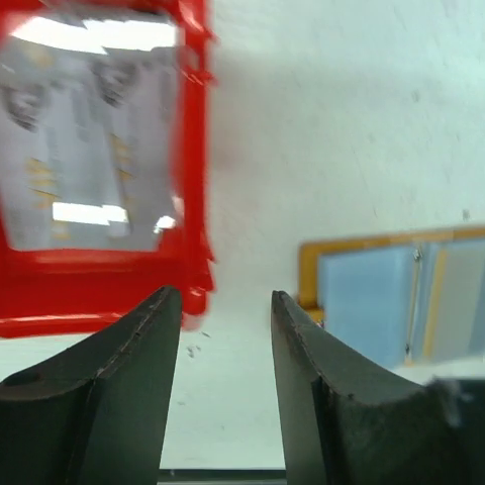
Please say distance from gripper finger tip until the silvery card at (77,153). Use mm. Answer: 125
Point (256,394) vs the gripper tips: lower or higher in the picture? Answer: lower
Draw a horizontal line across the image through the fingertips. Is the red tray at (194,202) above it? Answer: yes
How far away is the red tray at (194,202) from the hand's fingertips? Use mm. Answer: 54
